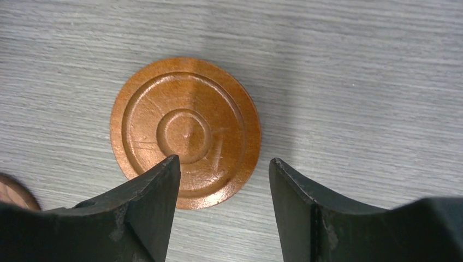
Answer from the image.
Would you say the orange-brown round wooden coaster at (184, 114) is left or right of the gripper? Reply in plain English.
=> Aligning the TCP with the orange-brown round wooden coaster at (184, 114) requires a shift to the left.
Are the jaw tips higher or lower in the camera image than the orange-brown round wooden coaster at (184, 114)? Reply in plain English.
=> In the camera image, the jaw tips appear lower than the orange-brown round wooden coaster at (184, 114).
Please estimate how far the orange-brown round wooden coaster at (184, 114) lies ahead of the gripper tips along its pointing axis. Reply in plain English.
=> Ignoring sideways offset, the orange-brown round wooden coaster at (184, 114) is ahead of the fingertips along the approach axis by 3.7 cm.
